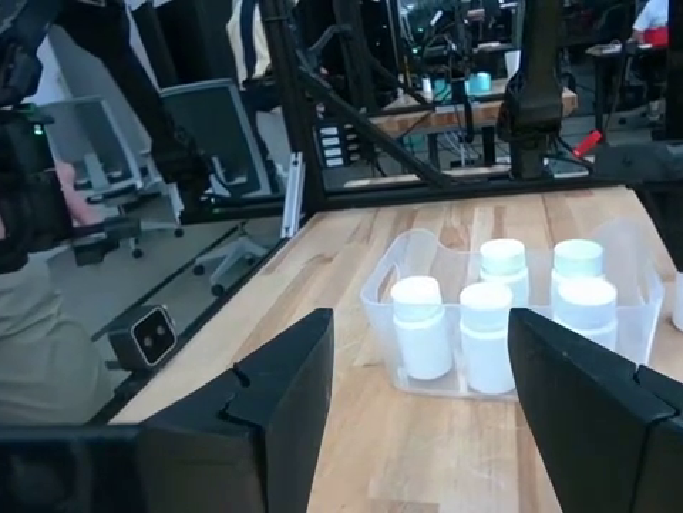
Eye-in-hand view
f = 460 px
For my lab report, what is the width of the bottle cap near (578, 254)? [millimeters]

Approximately 29 millimeters.

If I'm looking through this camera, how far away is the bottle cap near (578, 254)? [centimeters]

It's 29.1 centimeters away.

